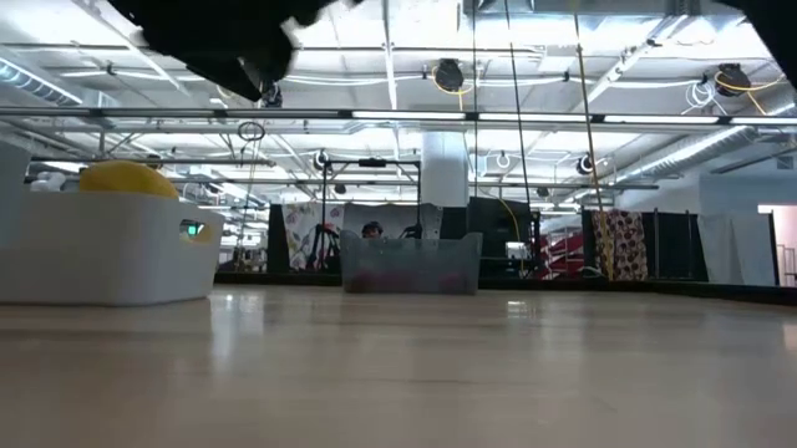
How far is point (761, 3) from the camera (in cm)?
35.3
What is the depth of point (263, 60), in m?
0.277
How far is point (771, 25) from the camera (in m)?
0.357
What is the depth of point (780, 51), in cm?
36.4
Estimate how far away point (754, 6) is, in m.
0.359
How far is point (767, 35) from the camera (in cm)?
36.4
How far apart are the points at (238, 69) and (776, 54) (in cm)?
48.4
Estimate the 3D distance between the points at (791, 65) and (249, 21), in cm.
46.0
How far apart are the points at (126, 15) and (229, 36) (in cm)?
9.2
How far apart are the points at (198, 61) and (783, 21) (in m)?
0.503
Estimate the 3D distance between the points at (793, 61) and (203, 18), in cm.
48.4
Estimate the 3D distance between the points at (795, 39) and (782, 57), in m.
0.018
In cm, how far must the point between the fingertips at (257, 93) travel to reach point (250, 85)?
2.2
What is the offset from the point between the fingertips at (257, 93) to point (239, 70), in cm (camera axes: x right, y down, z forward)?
-0.6, -1.2, -2.8
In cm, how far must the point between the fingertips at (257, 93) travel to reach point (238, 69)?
3.2
